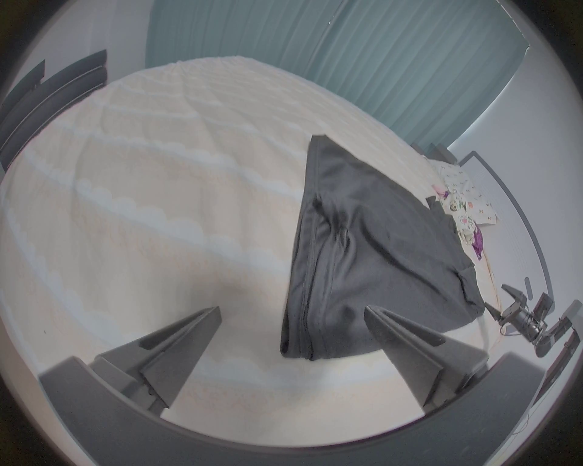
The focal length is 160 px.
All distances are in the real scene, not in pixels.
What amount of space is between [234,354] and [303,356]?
0.146 feet

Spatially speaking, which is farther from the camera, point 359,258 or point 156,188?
point 359,258

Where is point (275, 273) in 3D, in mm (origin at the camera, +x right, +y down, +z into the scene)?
(-10, 29, 112)

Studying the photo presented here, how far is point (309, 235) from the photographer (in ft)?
0.451

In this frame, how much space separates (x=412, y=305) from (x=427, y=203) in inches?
15.60

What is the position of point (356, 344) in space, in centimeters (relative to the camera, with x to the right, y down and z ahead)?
(5.0, 8.5, 10.0)

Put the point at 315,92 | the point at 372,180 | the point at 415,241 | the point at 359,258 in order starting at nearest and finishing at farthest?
the point at 359,258
the point at 415,241
the point at 372,180
the point at 315,92

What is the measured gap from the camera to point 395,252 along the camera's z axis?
0.167 m

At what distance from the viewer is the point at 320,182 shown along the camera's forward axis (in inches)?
6.97

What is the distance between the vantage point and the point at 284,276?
0.113 m

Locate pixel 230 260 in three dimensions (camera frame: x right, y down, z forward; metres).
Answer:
(-0.041, 0.018, 0.103)

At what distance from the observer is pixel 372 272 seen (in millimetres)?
140

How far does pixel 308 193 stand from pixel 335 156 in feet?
0.349

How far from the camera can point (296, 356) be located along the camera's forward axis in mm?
87

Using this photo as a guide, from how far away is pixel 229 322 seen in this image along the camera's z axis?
0.276 feet

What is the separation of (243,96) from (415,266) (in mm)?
420

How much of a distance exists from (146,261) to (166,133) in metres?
0.150

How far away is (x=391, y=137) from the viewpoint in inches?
27.15

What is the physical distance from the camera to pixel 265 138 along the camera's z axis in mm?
186

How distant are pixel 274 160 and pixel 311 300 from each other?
0.150m

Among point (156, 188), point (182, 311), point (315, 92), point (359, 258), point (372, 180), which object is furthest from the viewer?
point (315, 92)

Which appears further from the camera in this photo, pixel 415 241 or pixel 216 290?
pixel 415 241

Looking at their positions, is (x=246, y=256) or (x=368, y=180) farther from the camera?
(x=368, y=180)
